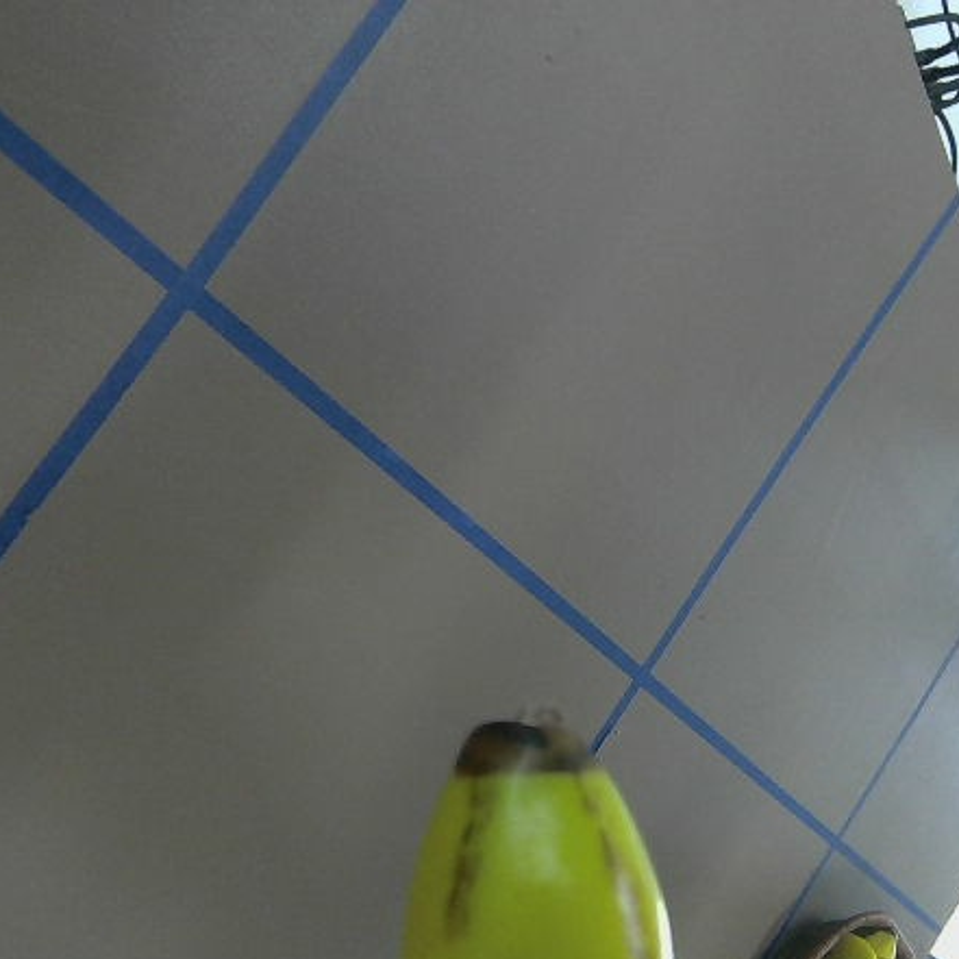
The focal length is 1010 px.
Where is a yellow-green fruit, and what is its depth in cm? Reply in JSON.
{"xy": [538, 936], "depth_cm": 11.2}
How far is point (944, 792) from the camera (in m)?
1.04
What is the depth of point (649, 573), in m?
0.62
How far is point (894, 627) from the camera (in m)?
0.85
